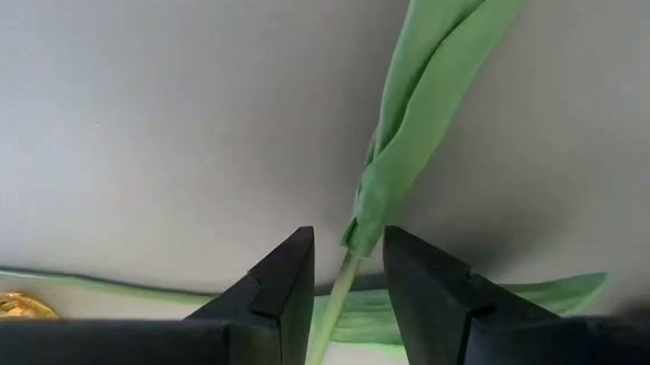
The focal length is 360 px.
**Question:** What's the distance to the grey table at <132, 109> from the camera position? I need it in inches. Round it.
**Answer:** Around 5 inches.

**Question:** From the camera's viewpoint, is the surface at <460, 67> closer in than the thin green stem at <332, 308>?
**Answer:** Yes.

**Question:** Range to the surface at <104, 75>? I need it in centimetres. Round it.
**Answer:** Around 13 centimetres.

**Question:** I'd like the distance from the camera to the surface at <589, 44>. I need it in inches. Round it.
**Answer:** Around 3 inches.

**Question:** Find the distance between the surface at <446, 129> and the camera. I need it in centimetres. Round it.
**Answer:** Around 10 centimetres.

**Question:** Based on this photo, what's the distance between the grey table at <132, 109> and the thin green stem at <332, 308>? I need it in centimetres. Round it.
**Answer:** Around 10 centimetres.

